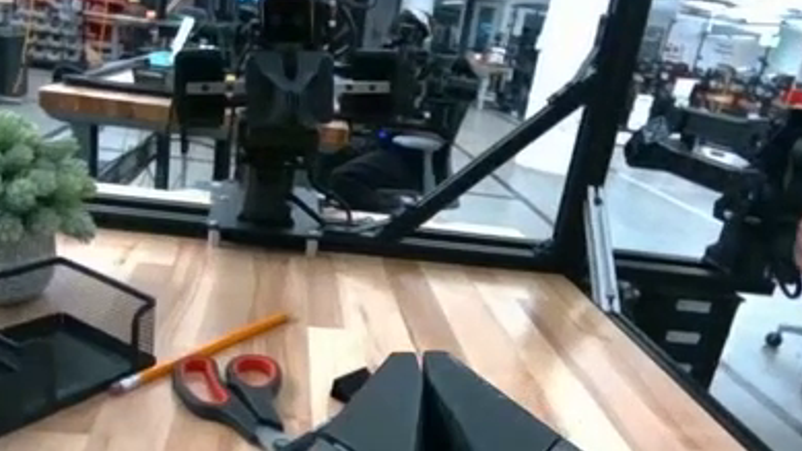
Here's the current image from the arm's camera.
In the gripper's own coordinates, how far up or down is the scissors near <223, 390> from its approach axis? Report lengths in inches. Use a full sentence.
The TCP, moving up or down in gripper coordinates to center on the scissors near <223, 390>, needs to go 7 inches down.
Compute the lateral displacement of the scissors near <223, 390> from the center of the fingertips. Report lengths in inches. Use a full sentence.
The TCP must translate sideways to align with the scissors near <223, 390>, by 4 inches left.
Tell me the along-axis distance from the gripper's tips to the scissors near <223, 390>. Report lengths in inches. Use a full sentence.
The forward offset of the scissors near <223, 390> from the gripper's fingertips along the gripper's axis is 12 inches.
